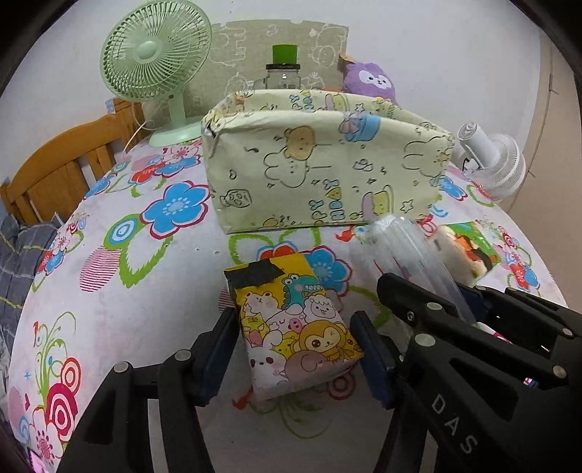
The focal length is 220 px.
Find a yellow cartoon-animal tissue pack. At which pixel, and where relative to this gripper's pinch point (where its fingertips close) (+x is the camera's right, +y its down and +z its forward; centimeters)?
(294, 327), offset (0.1, -0.2, -3.3)

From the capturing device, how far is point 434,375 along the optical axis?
0.044m

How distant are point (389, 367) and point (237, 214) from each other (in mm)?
142

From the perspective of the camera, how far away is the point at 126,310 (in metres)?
0.129

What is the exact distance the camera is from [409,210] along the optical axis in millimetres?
183

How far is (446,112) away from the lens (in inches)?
20.98

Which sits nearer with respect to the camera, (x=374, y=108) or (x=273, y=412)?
(x=273, y=412)

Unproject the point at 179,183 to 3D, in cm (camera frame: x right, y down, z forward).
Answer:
(-14.4, -9.0, 24.6)

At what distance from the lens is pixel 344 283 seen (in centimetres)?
15.3

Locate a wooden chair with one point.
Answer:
[65,167]

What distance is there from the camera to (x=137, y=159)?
12.76 inches

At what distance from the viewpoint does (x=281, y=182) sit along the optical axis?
146 mm

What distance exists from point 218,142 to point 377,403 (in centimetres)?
17.6

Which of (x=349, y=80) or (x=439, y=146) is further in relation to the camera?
(x=349, y=80)

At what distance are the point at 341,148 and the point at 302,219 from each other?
65 millimetres

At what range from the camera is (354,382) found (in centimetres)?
10.7

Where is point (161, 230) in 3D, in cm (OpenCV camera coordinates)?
(-12.6, -2.3, 18.7)

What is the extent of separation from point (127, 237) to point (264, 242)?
0.475 feet

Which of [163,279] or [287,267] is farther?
[163,279]
